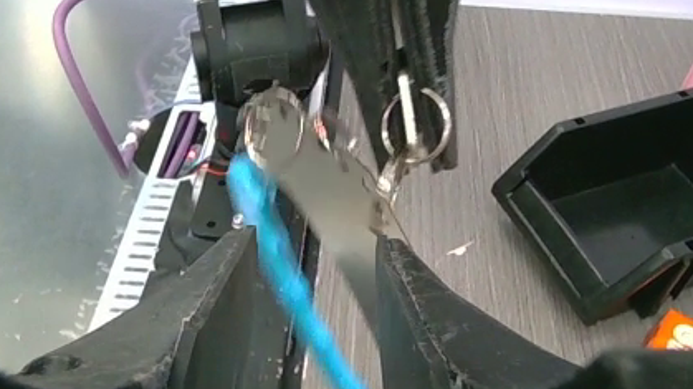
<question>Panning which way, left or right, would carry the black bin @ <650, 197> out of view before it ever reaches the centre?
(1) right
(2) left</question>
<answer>(2)</answer>
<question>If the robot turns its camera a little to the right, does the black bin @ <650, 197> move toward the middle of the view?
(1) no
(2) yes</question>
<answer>(2)</answer>
